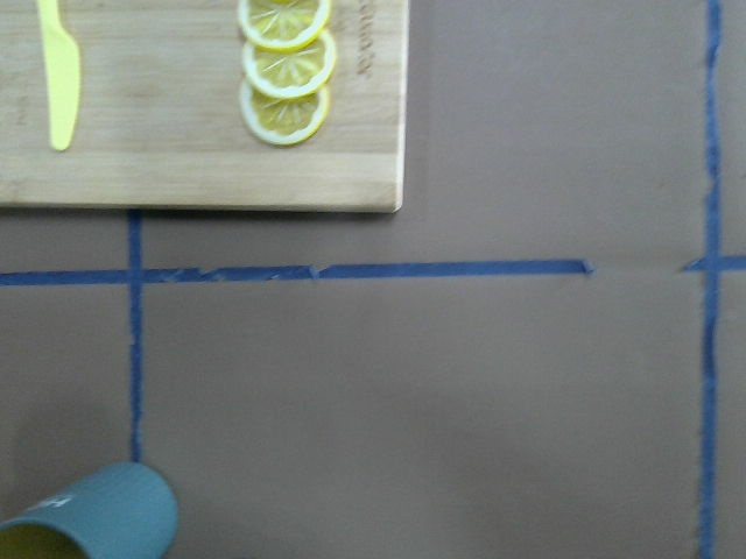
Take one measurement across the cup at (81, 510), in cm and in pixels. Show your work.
Physical size ~ 9.5 cm
Opposite edges: (26, 510), (176, 510)
Size in the image = 176 - 26 = 150 px
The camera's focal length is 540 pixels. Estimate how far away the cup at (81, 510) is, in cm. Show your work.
Depth = focal length * physical size / size in the image = 540 * 9.5 / 150 = 34.2 cm
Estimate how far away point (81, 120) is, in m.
0.371
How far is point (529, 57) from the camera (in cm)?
37.4
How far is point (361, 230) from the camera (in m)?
0.382
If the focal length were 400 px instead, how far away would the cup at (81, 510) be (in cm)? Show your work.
Depth = focal length * physical size / size in the image = 400 * 9.5 / 150 = 25.3 cm
